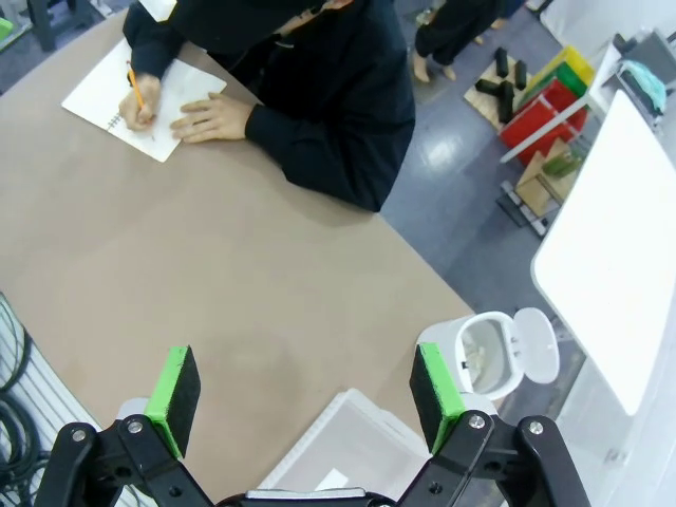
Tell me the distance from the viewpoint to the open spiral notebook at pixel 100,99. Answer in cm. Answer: ~59.8 cm.
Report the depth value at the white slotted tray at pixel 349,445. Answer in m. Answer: ~0.583 m.
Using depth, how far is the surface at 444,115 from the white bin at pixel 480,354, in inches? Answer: ~67.9 in.
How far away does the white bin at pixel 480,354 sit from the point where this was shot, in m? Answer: ~0.639 m.
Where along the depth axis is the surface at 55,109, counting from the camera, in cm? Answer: ~56.9 cm.
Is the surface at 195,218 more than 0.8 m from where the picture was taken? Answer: No.
